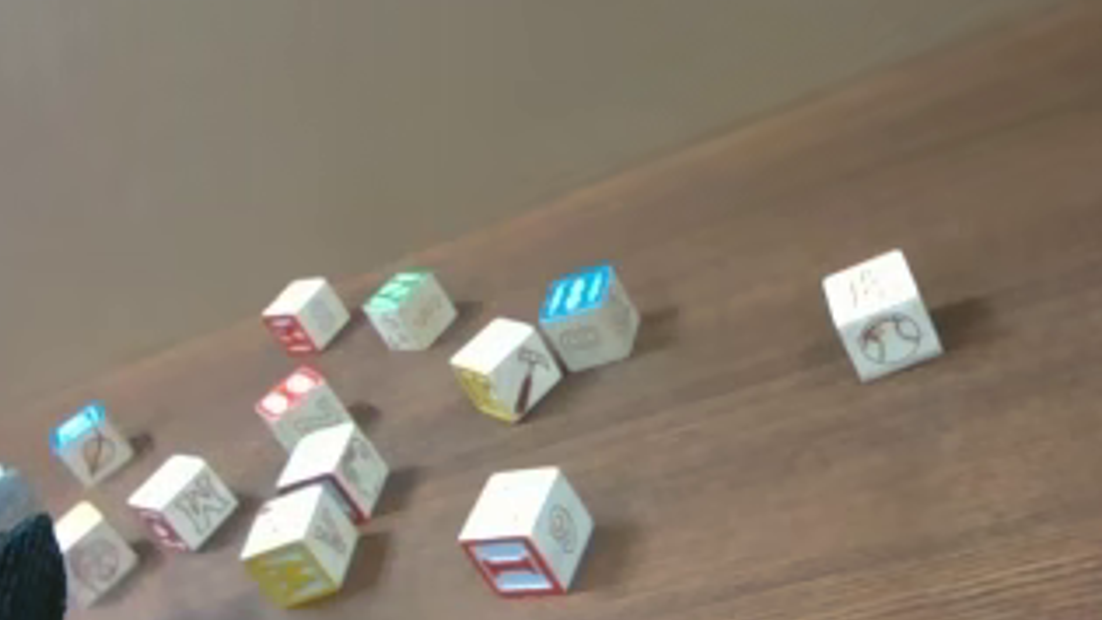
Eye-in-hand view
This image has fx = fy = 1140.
narrower than 0.08 metres, the blue-faced cube seen at (x=589, y=317)? True or false?
Answer:
true
Measured side to side, is the yellow-faced cube seen at (x=299, y=544) larger than 0.097 metres? True or false?
Answer:
false
Width of the cream cube seen at (x=526, y=537) please.
Answer:
The width of the cream cube seen at (x=526, y=537) is 0.038 metres.
The shell-and-W cube seen at (x=407, y=310) and the blue-faced cube seen at (x=589, y=317): which of them is farther from the lens?
Answer:
Of the shell-and-W cube seen at (x=407, y=310) and the blue-faced cube seen at (x=589, y=317), the more distant from the viewpoint is the shell-and-W cube.
The cream cube seen at (x=526, y=537) and the yellow-faced cube seen at (x=299, y=544): which of them is farther from the lens?
Answer:
Ranking the cream cube seen at (x=526, y=537) and the yellow-faced cube seen at (x=299, y=544) by depth, the farther comes out as the yellow-faced cube.
